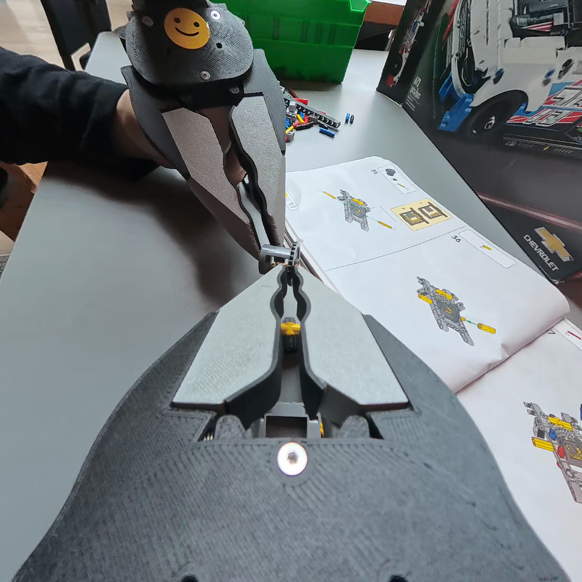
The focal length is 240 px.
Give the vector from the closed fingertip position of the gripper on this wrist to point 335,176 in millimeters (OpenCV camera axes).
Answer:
(54, -126, 145)

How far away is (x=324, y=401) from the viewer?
0.07 m

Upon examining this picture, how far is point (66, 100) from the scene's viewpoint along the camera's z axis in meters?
0.21

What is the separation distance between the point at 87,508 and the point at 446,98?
0.51m

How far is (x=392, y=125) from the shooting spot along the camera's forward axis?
39.2 centimetres

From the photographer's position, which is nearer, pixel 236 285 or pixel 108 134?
pixel 236 285

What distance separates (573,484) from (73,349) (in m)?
0.32

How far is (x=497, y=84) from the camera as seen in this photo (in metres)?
0.28

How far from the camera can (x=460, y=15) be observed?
0.31 m

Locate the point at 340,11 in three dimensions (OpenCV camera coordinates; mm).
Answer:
(76, -426, 372)

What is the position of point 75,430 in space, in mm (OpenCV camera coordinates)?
(-122, 79, 139)

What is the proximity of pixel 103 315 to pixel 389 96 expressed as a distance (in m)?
0.56

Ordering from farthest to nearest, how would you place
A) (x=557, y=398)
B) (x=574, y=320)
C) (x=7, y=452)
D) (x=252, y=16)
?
(x=252, y=16) > (x=574, y=320) > (x=557, y=398) > (x=7, y=452)

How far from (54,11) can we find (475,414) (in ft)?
5.22

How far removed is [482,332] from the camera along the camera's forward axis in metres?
0.19

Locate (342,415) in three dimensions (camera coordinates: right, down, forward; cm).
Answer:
(1.4, 3.4, 6.8)

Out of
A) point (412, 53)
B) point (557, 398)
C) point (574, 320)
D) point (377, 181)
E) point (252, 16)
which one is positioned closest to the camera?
point (557, 398)

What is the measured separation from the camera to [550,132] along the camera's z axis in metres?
0.24

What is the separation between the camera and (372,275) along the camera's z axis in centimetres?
21.3

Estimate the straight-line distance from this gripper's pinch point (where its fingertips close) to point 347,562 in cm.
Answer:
12.8

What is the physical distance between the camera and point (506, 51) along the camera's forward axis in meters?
0.27

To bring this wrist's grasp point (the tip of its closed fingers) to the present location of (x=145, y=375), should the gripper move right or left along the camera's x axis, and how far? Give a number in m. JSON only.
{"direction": "left", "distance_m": 0.042}

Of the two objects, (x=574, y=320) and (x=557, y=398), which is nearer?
(x=557, y=398)

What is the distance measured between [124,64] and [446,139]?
1.719 ft

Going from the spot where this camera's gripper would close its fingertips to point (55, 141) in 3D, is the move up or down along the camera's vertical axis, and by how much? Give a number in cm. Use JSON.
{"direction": "up", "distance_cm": 13.2}

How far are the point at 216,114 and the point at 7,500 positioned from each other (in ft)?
0.81
